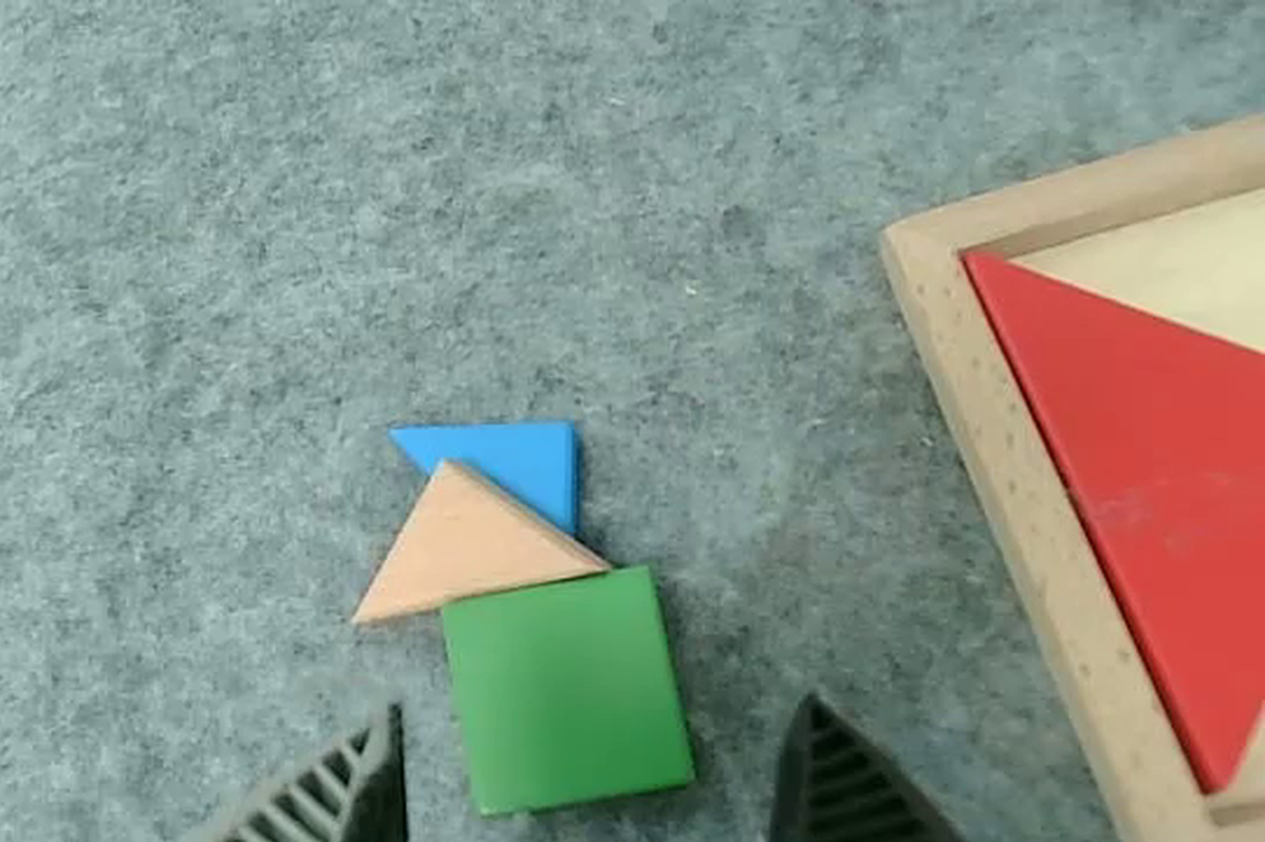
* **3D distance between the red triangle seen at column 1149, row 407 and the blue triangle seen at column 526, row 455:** 9 cm
